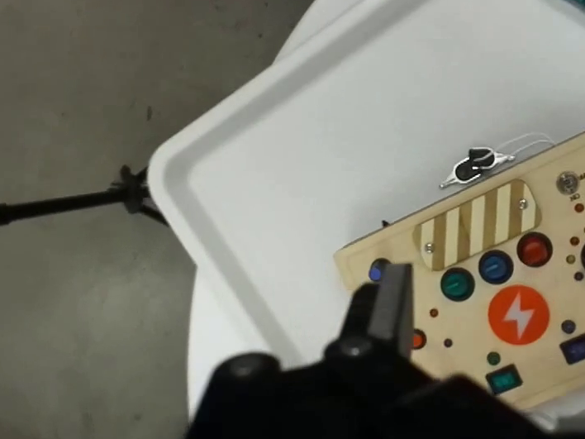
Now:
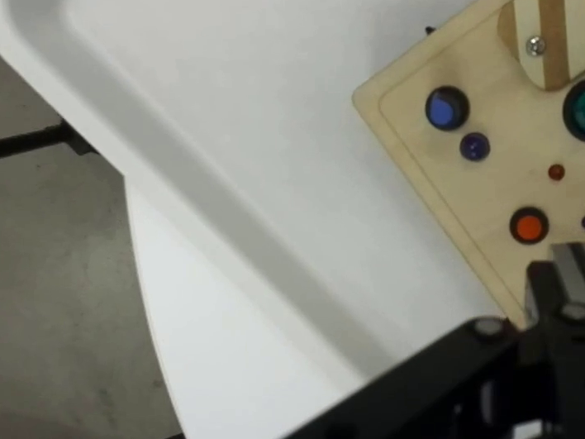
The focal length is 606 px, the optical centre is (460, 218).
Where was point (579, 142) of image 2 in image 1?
[447, 299]
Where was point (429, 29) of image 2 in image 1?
[383, 222]
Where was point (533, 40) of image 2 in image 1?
[428, 245]
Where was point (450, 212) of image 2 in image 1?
hidden
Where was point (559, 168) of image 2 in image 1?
[435, 311]
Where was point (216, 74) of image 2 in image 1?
[263, 222]
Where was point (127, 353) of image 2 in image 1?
[119, 384]
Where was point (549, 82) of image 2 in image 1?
[434, 266]
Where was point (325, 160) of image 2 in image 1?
[314, 280]
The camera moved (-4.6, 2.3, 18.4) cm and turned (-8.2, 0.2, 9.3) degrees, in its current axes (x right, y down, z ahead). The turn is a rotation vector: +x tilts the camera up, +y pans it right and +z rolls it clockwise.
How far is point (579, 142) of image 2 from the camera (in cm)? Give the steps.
Same point in image 1: (447, 299)
Lens distortion: small
Without the rotation = (447, 299) rotated by (8.2, -0.2, -9.3) degrees = (451, 213)
Disparity in x = 451 - 579 = -128 px
Pixels from centre = 451 - 460 = -9 px
Depth = (focal length · move right - pixels from centre · move ahead) / disparity = (606 · (-4.6) - (-9) · 18.4) / (-128) = (-2787.6 - (-165.6)) / (-128) = -2622 / (-128) = 20.5 cm
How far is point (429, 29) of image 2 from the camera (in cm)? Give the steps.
Same point in image 1: (383, 222)
Lens distortion: small
Without the rotation = (383, 222) rotated by (8.2, -0.2, -9.3) degrees = (375, 148)
Disparity in y = 148 - 29 = 119 px
Pixels from centre = 148 - 218 = -70 px
Depth = (focal length · move down - pixels from centre · move ahead) / disparity = (606 · 2.3 - (-70) · 18.4) / 119 = (1393.8 - (-1288)) / 119 = 2681.8 / 119 = 22.5 cm
